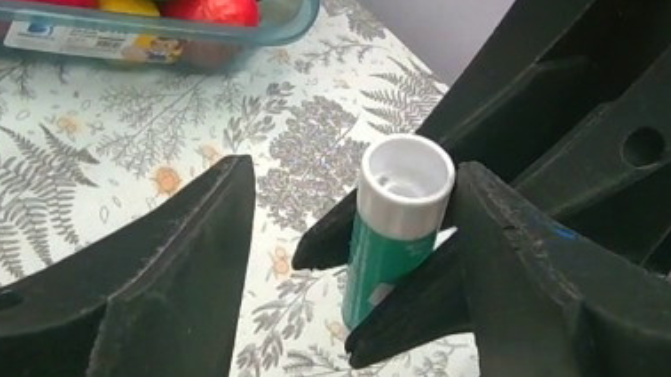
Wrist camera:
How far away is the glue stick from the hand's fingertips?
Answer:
1.5 cm
